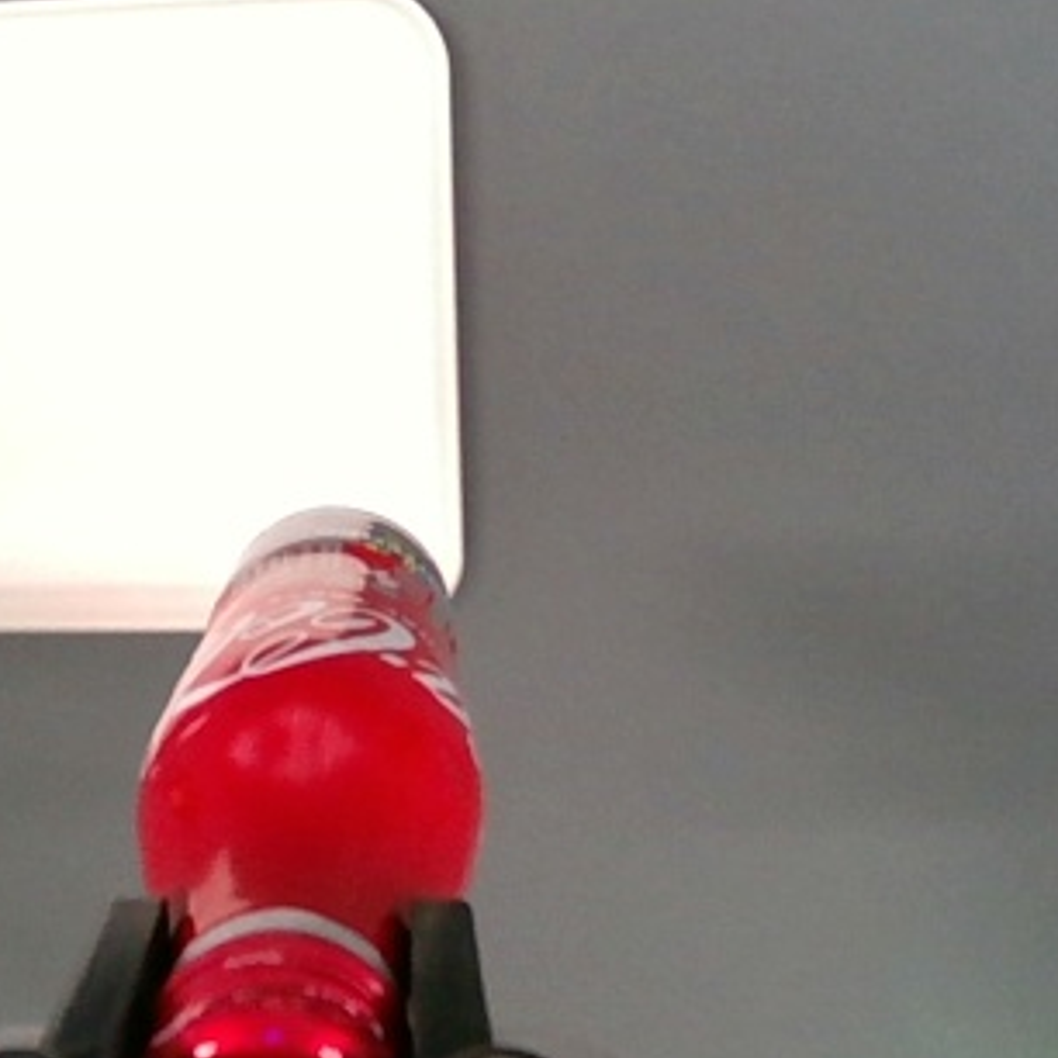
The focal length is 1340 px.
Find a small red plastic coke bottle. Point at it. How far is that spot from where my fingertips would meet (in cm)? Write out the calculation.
Where the fingertips would meet: pixel (271, 974), depth ≈ 15.5 cm
Small red plastic coke bottle: pixel (312, 793), depth ≈ 18.0 cm
Ahead = object depth - fingertip depth = 18.0 - 15.5 = 2.5 cm
Right of the fingertips ≈ 0.4 cm
Down from the fingertips ≈ -1.6 cm
Distance = √(ahead² + right² + down²) = √(2.5² + 0.4² + (-1.6)²) = 3.0 cm
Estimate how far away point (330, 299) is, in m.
0.556
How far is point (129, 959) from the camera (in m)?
0.138
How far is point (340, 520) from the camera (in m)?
0.303
